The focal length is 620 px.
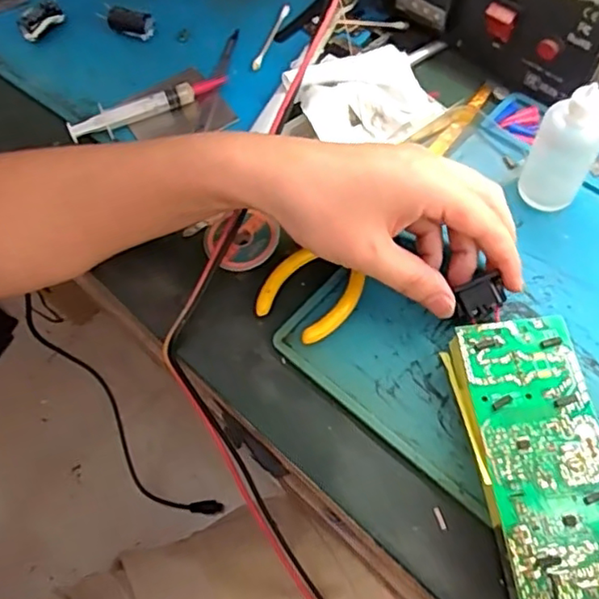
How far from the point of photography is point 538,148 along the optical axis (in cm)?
35.5

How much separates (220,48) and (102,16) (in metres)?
0.095

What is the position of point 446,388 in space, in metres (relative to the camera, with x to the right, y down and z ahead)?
(0.079, 0.048, 0.331)

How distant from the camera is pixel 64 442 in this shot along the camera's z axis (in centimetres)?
112.8

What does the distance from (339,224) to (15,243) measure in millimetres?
183

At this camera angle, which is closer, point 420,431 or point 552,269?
point 420,431

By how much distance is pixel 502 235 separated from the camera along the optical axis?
314mm

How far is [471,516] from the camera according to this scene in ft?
0.985

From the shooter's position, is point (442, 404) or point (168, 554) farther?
point (168, 554)

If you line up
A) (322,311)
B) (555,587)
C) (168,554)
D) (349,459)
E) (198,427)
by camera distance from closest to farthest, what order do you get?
(555,587)
(349,459)
(322,311)
(168,554)
(198,427)

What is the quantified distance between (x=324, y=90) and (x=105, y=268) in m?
0.186

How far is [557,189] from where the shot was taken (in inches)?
14.44

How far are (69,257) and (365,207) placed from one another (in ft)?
0.576

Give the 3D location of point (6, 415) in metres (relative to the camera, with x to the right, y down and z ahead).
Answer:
(-0.543, 0.215, 1.141)

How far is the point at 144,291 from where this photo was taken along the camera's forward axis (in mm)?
373

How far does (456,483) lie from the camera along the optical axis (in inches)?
12.11

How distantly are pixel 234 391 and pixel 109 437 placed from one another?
2.854 ft

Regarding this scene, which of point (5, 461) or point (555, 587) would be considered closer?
point (555, 587)

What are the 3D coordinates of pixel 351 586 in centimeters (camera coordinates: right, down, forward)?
(4.1, 22.7, 48.6)

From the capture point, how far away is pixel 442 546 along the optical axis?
0.970 feet

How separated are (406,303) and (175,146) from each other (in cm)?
15.4

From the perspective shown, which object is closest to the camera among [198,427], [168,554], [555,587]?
[555,587]

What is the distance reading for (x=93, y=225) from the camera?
0.338 metres
